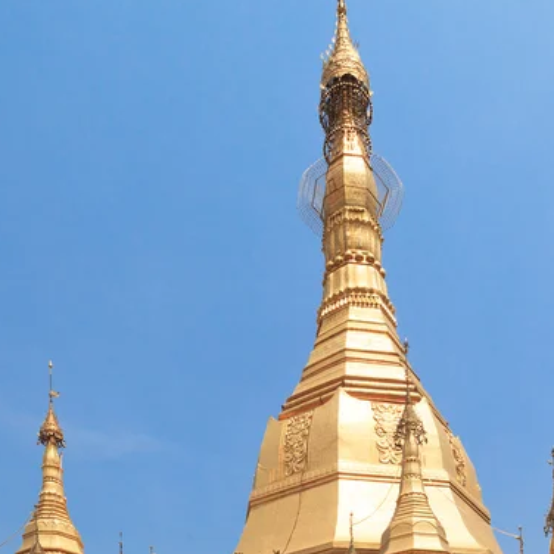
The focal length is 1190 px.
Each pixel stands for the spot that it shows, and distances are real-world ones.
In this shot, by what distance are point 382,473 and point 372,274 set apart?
896 centimetres

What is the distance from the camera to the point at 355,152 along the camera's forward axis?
42.5 meters

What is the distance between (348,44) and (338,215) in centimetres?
856

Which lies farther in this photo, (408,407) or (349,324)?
(349,324)

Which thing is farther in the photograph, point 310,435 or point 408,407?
point 310,435

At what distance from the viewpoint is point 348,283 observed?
129ft

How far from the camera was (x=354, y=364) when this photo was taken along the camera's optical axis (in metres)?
36.0

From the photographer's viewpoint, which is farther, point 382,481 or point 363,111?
point 363,111

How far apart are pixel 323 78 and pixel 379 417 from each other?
52.1ft

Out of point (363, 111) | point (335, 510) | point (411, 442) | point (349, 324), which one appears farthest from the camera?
point (363, 111)

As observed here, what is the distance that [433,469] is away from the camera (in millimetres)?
33043

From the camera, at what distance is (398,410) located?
34.4 m

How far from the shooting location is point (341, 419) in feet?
111

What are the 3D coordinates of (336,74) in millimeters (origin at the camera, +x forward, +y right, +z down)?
(44259, 2218, -7497)

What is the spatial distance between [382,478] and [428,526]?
10.9 metres

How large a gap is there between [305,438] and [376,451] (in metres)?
2.36

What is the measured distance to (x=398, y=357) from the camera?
120ft

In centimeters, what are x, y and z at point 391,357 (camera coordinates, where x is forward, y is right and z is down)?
(3648, 351, 247)

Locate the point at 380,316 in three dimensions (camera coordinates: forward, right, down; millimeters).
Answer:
(38179, 3343, 1257)

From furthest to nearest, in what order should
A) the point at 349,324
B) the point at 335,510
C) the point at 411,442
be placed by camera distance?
the point at 349,324, the point at 335,510, the point at 411,442

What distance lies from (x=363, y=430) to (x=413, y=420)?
10631 millimetres

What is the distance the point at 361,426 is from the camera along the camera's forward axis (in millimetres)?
33728

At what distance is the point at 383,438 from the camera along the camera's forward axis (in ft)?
110
